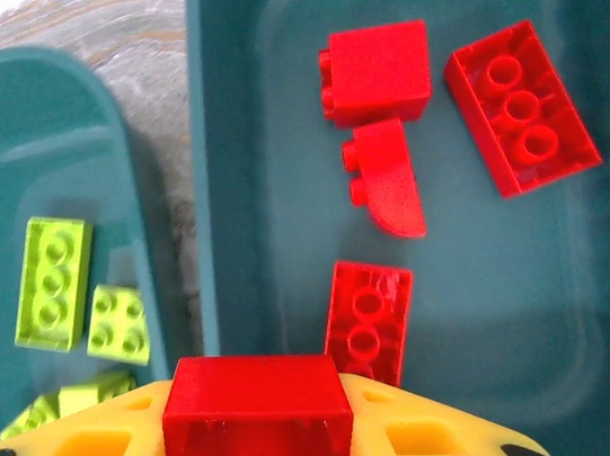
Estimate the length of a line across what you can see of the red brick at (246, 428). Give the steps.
Real size ≈ 3.0 cm
Edge pixels: (162, 428), (352, 428)
Size in pixels = 352 − 162 = 190 px
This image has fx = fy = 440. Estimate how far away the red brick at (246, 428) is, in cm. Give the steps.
Distance = focal length × real size / size in pixels = 440 × 3.0 / 190 = 6.9 cm
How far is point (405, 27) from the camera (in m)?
0.175
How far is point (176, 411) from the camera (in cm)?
6.9
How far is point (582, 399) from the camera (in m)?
0.177
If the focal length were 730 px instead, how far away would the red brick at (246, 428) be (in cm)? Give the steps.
Distance = focal length × real size / size in pixels = 730 × 3.0 / 190 = 11.5 cm
